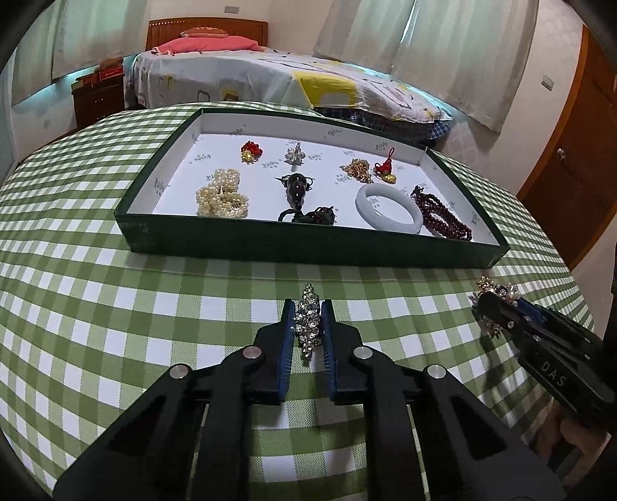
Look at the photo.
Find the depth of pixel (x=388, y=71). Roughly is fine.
~139 centimeters

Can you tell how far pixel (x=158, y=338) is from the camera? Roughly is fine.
~10 centimeters

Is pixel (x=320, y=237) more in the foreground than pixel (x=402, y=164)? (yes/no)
yes

